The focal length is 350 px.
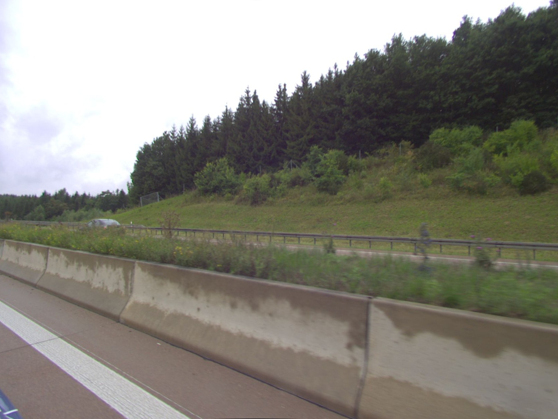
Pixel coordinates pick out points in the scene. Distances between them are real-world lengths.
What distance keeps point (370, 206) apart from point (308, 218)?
5889 millimetres

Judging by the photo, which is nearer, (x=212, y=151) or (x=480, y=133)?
(x=480, y=133)

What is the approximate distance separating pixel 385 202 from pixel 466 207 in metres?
6.64

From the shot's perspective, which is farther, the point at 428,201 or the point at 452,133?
the point at 452,133

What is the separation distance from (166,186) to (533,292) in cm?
7580

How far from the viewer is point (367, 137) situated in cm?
4720

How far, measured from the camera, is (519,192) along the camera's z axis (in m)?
26.6

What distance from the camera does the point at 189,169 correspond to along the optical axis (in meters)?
61.0

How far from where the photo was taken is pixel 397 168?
37789 mm

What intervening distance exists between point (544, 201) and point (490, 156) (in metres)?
8.08

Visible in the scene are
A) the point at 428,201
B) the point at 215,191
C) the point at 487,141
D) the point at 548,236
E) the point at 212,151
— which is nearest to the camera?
the point at 548,236

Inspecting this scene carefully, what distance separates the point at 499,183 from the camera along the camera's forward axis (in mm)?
27382

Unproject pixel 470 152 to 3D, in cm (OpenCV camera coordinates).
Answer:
(1783, -520, 3366)

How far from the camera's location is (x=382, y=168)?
40471 mm

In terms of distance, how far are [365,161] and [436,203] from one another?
12823 millimetres

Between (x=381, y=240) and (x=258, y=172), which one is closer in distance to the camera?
(x=381, y=240)

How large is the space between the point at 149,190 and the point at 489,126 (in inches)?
2166

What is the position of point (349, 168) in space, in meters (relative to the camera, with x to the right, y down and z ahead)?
(8.16, -4.71, 41.30)

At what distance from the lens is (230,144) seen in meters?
58.0

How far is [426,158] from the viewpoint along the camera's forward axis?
117 feet

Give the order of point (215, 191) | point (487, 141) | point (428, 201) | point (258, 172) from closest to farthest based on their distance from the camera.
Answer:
point (428, 201) → point (487, 141) → point (215, 191) → point (258, 172)

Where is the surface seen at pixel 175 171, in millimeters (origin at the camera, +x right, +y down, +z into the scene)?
(-19144, -6839, 62893)

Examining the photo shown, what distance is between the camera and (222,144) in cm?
5949
